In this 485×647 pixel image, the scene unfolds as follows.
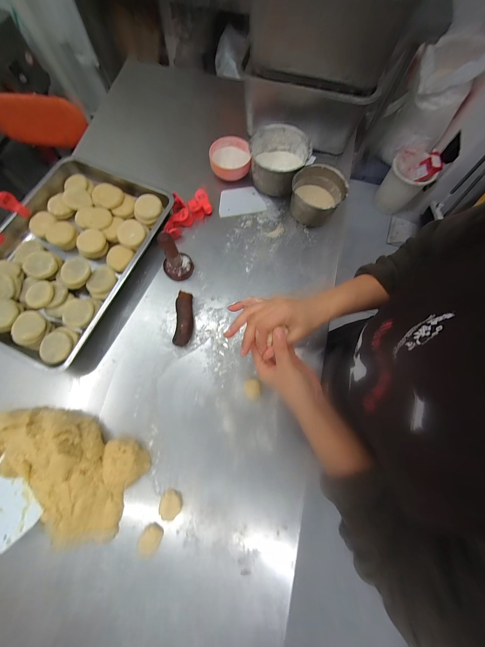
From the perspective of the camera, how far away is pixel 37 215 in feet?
1.905

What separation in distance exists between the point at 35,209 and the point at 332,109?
0.777 m

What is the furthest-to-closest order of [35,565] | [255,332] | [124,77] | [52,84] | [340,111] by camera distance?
[52,84]
[124,77]
[340,111]
[35,565]
[255,332]

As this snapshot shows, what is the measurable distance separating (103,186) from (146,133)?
2.461 feet

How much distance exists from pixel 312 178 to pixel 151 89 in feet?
2.615

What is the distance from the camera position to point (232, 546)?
1.392ft

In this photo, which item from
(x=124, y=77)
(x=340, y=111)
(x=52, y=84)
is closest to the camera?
(x=340, y=111)

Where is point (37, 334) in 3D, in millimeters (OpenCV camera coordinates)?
(-428, 22, 489)

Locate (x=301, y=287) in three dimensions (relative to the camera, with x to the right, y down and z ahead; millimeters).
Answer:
(146, -90, 576)

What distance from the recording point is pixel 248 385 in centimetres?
49.6

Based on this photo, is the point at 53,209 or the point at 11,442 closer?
the point at 11,442

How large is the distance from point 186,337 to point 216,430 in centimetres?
20.2

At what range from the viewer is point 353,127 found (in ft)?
2.073

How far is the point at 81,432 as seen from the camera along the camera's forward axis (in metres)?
0.444

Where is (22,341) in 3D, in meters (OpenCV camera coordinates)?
(-0.455, 0.037, 0.484)

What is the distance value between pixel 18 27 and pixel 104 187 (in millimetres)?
1265

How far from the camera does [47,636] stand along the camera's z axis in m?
0.394

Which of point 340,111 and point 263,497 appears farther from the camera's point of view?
point 340,111

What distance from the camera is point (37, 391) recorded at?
504mm

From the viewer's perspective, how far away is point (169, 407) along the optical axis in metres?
0.488

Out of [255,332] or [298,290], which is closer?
[255,332]

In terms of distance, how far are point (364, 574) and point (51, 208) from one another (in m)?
0.899

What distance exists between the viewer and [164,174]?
133.3cm
